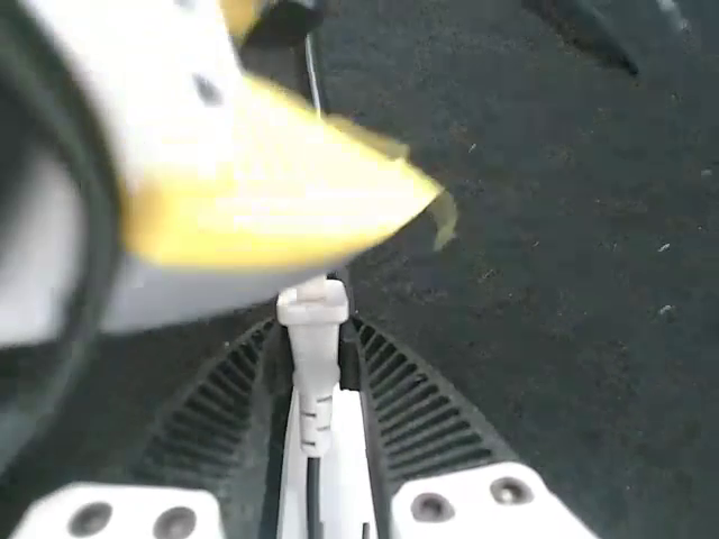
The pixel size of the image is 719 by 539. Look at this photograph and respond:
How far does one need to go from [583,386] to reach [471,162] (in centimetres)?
8.7

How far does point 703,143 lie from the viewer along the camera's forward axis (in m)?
0.211

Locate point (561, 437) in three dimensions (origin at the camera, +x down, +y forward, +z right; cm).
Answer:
(5.7, 16.6, 6.7)

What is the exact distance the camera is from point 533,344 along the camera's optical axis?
0.566ft

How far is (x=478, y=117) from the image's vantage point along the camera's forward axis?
7.51 inches

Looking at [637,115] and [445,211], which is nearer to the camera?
[445,211]

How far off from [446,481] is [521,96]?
0.162 metres

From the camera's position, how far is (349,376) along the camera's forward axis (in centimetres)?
12.0

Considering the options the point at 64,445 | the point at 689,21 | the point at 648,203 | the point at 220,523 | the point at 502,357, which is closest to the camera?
the point at 220,523

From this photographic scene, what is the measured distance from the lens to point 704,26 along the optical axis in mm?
230

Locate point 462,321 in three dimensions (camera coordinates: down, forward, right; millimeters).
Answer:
(20, 169, 36)

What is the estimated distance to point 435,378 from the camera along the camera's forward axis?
103 millimetres

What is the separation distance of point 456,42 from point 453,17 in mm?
11

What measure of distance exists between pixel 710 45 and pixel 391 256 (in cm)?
18.5

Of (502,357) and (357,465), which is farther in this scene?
(502,357)

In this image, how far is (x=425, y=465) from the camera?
0.271 ft

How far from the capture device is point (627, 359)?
0.178 meters

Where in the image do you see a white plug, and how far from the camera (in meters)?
(314, 377), 0.121 meters
